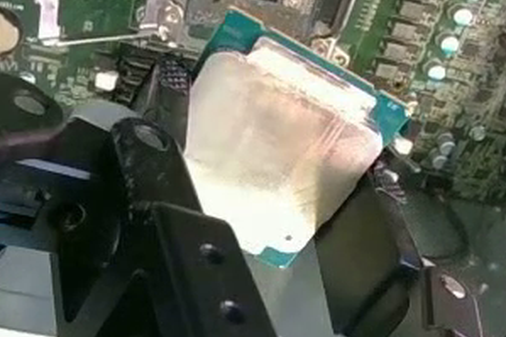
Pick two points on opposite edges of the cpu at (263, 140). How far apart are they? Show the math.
Real span ≈ 3.9 cm
Edges: (190, 97), (349, 192)
Span in pixels = √((349 − 190)² + (192 − 97)²) = 185 px
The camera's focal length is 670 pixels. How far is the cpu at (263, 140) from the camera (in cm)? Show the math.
Depth = focal length × real span ÷ span in pixels = 670 × 3.9 ÷ 185 = 14.1 cm
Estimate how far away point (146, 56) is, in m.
0.320
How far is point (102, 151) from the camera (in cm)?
11.3
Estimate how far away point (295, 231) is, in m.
0.150
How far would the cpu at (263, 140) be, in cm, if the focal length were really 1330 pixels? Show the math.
Depth = focal length × real span ÷ span in pixels = 1330 × 3.9 ÷ 185 = 28.0 cm
